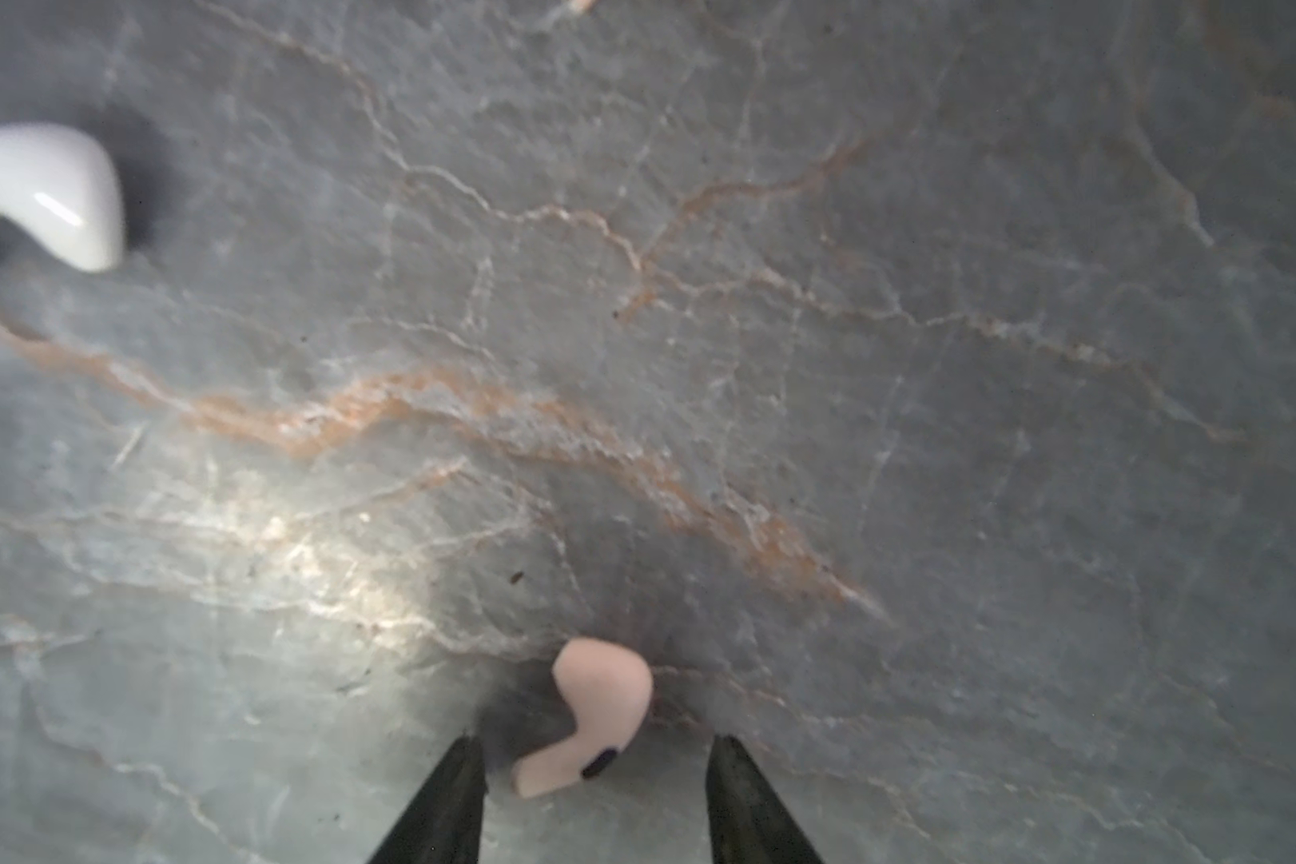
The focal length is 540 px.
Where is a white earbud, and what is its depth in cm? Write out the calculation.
Location: (599, 670)
Endpoints: (561, 787), (617, 645)
Span in the image = sqrt((617 - 561)**2 + (787 - 645)**2) = 153 px
Actual span ~ 2.8 cm
Depth = focal length * actual span / span in the image = 540 * 2.8 / 153 = 9.9 cm
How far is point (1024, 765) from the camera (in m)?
0.106
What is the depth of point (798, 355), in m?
0.089
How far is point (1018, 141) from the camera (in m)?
0.084
